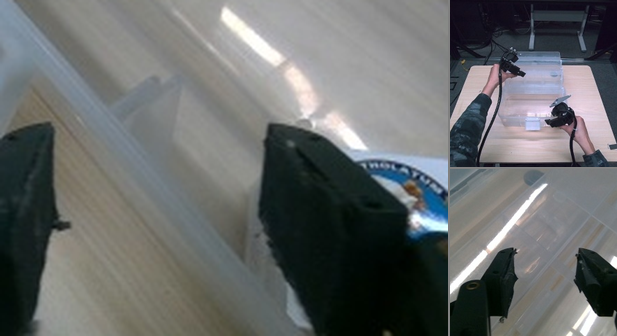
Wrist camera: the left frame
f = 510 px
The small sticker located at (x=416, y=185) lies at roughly 5 in from the camera.
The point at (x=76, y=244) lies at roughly 7 in from the camera.
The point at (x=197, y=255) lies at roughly 7 in from the camera.
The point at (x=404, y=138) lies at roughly 8 in from the camera.
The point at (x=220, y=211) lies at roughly 8 in from the camera.
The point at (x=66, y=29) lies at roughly 8 in from the camera.
